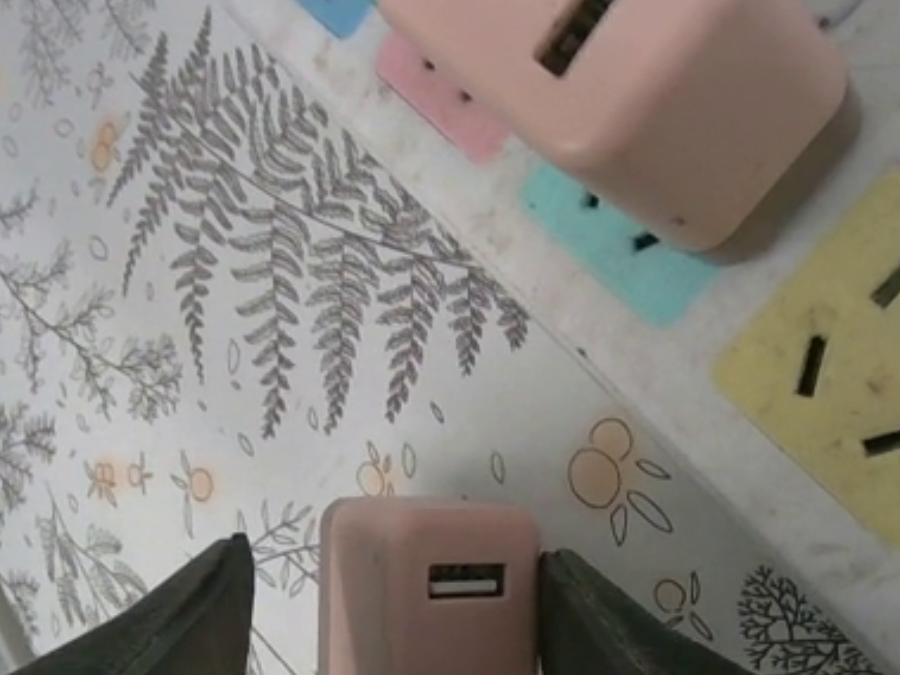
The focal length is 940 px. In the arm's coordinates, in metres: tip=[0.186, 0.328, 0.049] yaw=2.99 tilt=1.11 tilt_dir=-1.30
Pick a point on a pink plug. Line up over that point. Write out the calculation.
Pink plug: at (431, 666)
Spot straight below the gripper: (392, 568)
Offset right in the image ~ 0.010 m
Offset up in the image ~ -0.014 m
Image right, in the arm's axes = (cos(yaw), sin(yaw)) = (cos(2.99), sin(2.99)) = (-0.989, 0.151)
Image up, in the arm's axes = (-sin(yaw), cos(yaw)) = (-0.151, -0.989)
Move = offset right * image right + offset up * image up = 0.010 * (-0.989, 0.151) + (-0.014) * (-0.151, -0.989) = (-0.008, 0.015) m
New position = tip + move = (0.186, 0.328) + (-0.008, 0.015) = (0.178, 0.343) m
Distance to move = sqrt((-0.008)**2 + 0.015**2) = 0.017 m
Lined up already (within 0.02 m)? 0.017 < 0.02, so yes
